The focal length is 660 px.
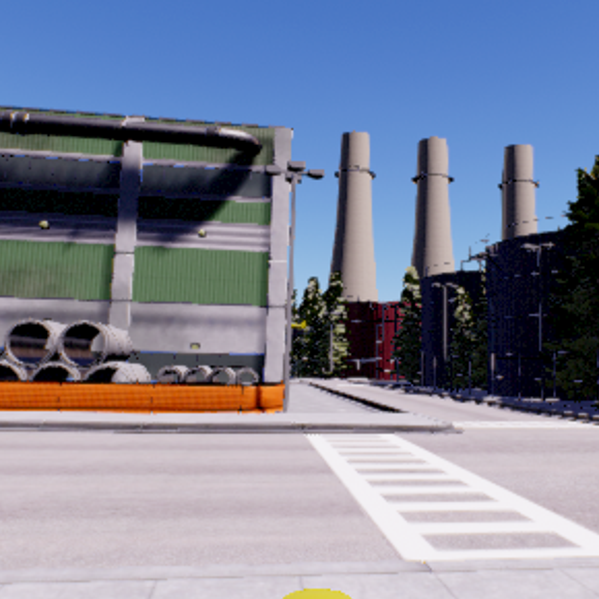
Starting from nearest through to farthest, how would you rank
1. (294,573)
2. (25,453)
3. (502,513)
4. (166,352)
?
(294,573), (502,513), (25,453), (166,352)

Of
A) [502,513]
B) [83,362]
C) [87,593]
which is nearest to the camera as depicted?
[87,593]

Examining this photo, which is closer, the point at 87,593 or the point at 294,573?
the point at 87,593

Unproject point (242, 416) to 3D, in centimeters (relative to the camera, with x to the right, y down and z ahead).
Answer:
(-197, 420, 2478)

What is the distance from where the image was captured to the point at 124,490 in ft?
38.4

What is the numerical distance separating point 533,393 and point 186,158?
2986 cm

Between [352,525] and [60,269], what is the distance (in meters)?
29.4

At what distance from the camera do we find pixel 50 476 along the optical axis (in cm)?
1311

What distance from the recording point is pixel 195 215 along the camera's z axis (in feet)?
118

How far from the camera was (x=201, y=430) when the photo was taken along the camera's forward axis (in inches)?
838

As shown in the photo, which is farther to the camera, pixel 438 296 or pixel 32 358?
pixel 438 296

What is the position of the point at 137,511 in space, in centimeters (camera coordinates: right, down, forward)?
(-231, 306, 1012)

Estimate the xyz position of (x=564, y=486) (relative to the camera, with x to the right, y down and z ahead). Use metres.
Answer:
(5.05, 3.51, 12.35)

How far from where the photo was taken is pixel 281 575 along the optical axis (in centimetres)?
620

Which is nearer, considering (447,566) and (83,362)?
(447,566)

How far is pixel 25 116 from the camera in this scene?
1342 inches

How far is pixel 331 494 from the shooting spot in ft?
37.5

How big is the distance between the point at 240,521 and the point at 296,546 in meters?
1.49

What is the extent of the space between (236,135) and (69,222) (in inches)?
386

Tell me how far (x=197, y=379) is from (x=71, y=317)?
7.12 meters

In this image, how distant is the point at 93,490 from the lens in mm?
11699

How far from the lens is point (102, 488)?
39.0 feet

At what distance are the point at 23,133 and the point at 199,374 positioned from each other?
15166mm
